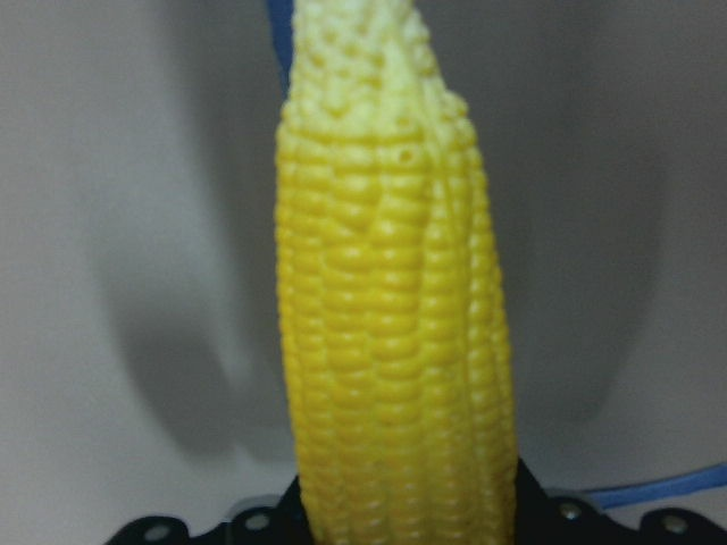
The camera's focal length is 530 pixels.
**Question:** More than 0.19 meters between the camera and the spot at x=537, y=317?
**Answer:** no

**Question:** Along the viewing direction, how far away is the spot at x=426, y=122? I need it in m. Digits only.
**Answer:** 0.084

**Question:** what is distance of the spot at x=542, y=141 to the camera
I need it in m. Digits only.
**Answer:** 0.128

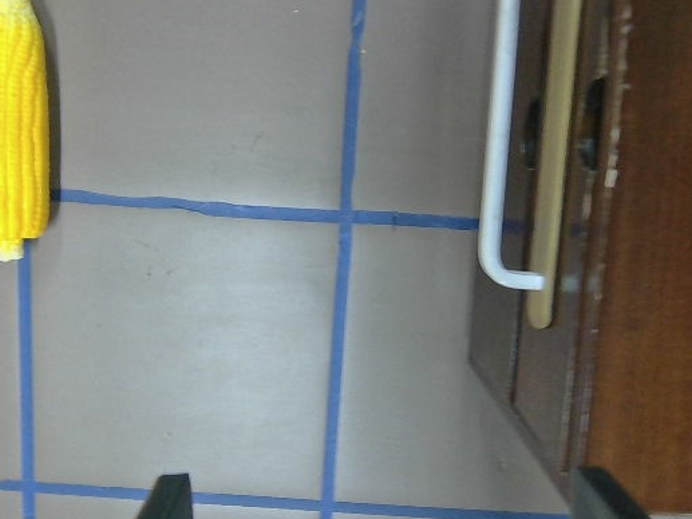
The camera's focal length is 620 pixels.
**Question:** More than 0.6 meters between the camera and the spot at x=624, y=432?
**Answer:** no

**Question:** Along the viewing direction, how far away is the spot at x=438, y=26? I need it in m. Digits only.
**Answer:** 0.451

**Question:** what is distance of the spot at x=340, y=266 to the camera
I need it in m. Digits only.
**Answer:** 0.476

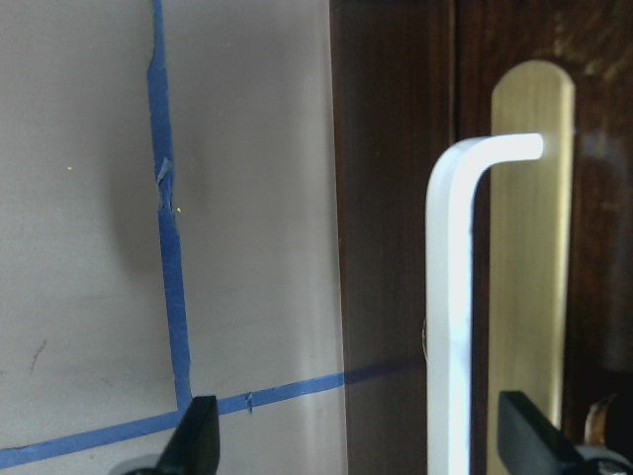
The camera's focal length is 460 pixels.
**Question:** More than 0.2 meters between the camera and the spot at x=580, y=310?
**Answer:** no

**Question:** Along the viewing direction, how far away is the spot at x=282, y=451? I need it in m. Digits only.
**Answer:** 0.296

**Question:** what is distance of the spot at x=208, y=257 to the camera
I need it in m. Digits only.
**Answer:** 0.261

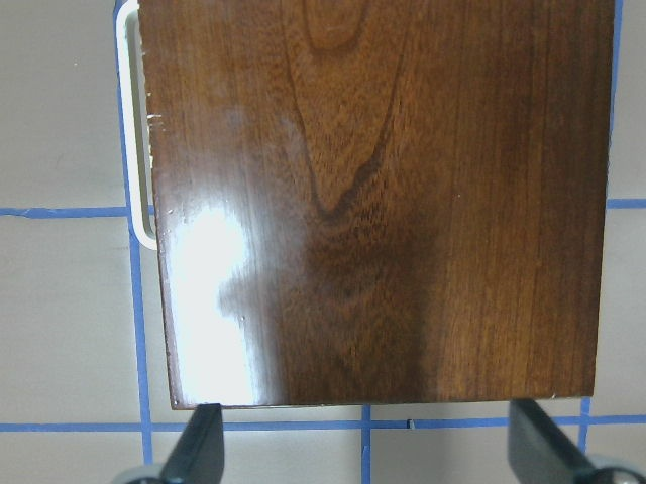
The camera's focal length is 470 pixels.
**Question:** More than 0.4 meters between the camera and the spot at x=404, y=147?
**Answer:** no

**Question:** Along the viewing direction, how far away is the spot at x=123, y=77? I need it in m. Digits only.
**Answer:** 0.314

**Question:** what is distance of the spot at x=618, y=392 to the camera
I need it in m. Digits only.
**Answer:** 0.511

